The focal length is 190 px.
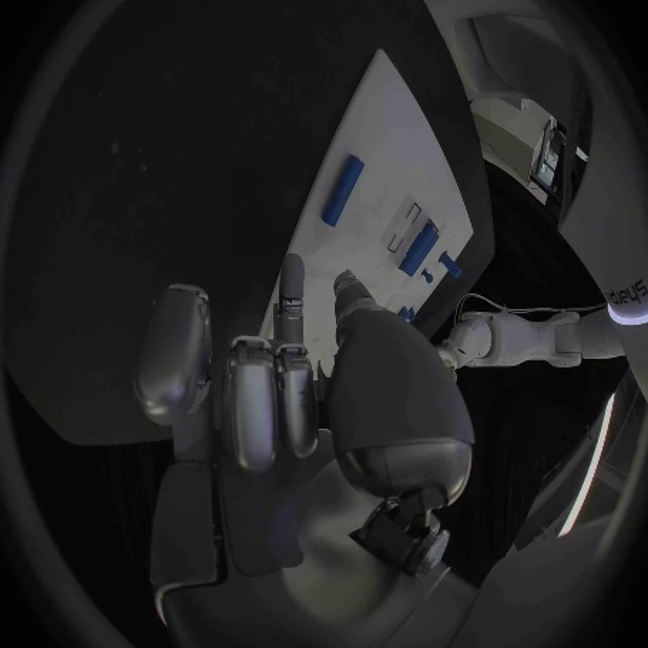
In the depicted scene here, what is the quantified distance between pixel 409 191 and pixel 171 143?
226mm

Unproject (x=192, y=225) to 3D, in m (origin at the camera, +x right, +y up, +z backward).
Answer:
(-0.097, 0.059, -0.115)

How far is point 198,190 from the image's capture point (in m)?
0.102

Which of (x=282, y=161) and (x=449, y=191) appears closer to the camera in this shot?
(x=282, y=161)

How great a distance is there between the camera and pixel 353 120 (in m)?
0.116

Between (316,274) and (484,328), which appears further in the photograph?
(484,328)

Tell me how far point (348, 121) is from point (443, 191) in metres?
0.179

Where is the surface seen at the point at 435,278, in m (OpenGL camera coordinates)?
(0.235, 0.076, -0.363)

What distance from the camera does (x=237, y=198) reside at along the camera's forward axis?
12.1cm

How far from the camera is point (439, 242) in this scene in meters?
0.276

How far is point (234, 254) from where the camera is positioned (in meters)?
0.148

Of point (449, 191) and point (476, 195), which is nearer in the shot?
point (449, 191)

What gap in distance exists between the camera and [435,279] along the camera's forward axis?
0.367m

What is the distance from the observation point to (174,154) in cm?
8.0

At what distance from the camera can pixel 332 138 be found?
0.123m

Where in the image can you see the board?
(365,151)

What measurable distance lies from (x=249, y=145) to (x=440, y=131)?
0.205m

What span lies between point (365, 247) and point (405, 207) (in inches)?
2.50
